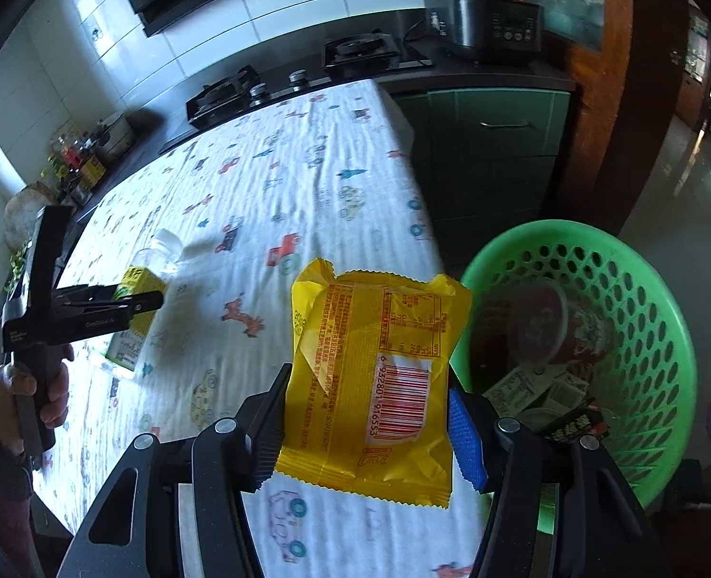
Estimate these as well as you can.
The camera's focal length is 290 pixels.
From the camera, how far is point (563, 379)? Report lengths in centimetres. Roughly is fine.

25 centimetres

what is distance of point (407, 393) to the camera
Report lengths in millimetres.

94 millimetres

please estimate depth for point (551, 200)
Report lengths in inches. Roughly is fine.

31 inches

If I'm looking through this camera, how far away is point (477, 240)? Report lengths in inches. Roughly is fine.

37 inches

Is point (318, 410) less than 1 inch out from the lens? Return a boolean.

False

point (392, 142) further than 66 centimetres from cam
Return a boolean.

False

